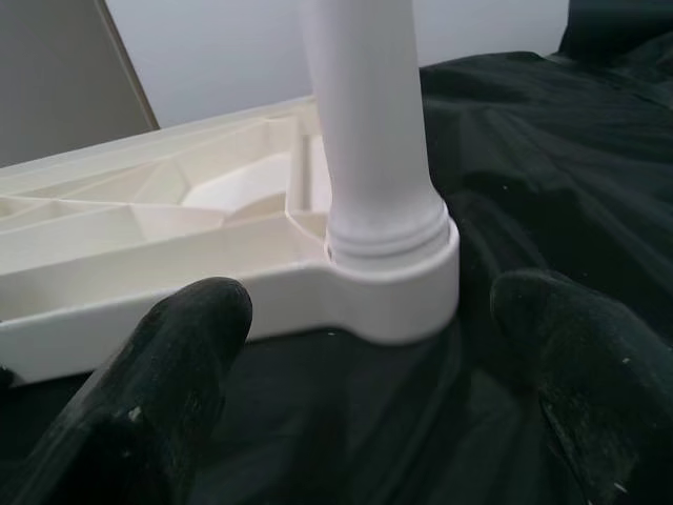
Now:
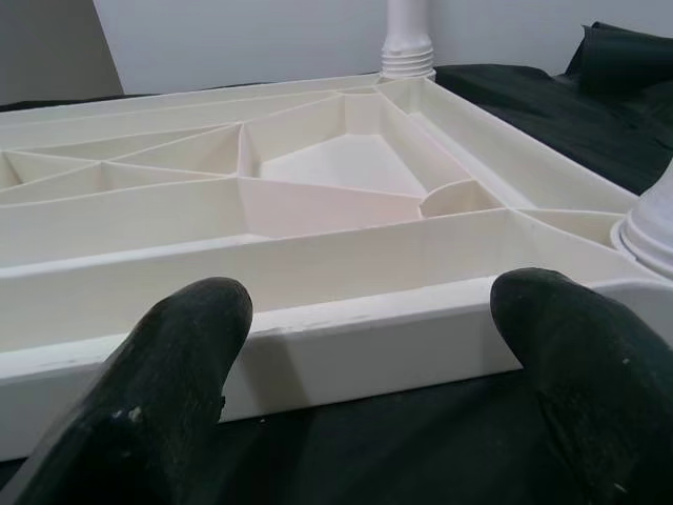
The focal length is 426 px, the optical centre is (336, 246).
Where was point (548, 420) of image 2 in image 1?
on the gripper
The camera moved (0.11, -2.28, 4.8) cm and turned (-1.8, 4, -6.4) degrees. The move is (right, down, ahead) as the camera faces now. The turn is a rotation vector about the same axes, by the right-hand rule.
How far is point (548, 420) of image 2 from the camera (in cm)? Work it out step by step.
Match in image 1: it moves with the camera, so can't triangulate
Estimated depth ≈ 7.8 cm
